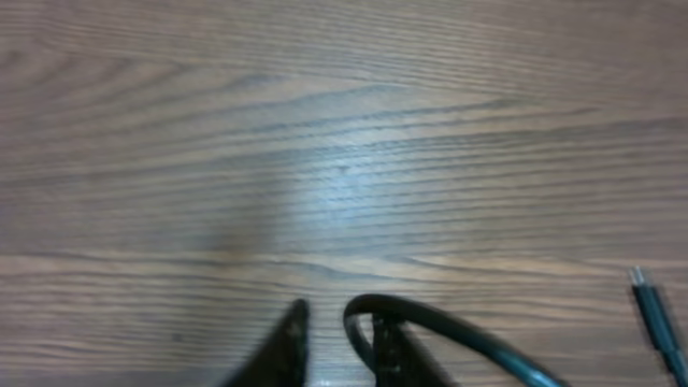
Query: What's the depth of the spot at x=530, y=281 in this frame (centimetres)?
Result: 25.8 cm
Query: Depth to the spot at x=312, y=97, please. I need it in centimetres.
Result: 23.7 cm
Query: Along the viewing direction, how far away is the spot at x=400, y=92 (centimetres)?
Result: 24.8 cm
